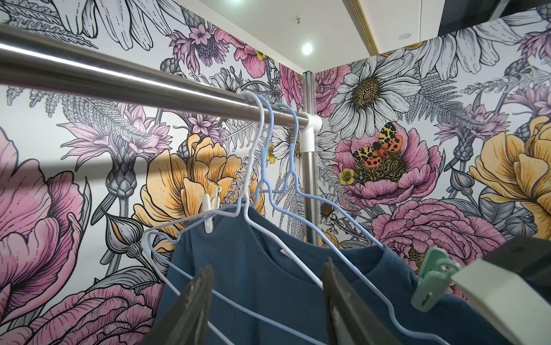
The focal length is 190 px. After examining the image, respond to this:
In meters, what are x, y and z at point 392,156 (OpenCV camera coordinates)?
(0.407, -0.033, 0.639)

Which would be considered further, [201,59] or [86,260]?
[201,59]

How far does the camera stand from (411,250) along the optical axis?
0.628 meters

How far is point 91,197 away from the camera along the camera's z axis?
268 mm

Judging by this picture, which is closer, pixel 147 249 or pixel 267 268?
pixel 267 268

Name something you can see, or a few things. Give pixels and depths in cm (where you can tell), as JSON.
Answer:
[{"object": "beige clothespin", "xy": [209, 213]}, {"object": "wire hanger", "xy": [298, 215]}, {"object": "mint green clothespin", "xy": [432, 279], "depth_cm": 15.3}]

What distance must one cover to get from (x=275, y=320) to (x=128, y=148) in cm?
32.1

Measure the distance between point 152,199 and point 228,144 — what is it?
20.0 centimetres

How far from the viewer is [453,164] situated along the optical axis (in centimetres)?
55.2

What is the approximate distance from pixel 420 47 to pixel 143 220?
0.818 m

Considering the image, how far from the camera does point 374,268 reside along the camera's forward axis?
0.183 meters

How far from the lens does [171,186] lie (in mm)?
358

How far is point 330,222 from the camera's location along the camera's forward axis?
2.593 feet

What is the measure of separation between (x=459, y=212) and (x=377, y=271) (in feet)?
1.901

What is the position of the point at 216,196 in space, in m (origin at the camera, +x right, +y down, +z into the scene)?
(-0.121, 0.062, 0.436)

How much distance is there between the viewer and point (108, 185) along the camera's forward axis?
28.4cm

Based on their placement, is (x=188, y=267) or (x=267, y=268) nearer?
(x=267, y=268)

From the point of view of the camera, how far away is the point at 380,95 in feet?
2.112
